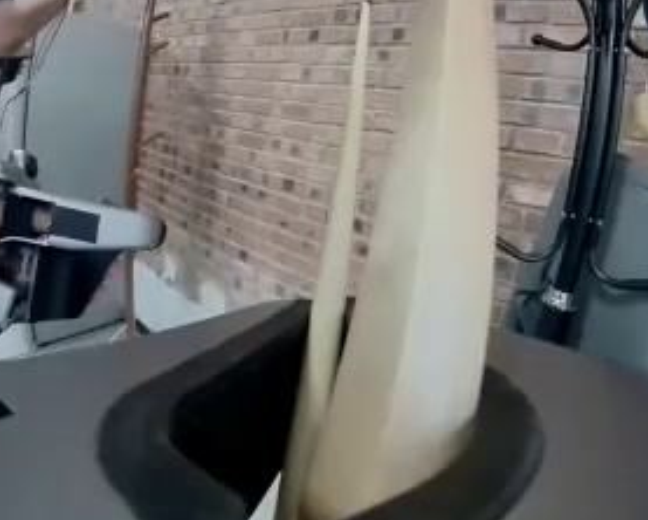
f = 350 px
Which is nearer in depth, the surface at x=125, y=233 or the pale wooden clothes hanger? Not in this picture
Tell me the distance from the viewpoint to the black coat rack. 36.9 centimeters
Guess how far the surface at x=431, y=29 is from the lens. 6.6 centimeters
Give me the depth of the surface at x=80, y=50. 111.2 centimeters
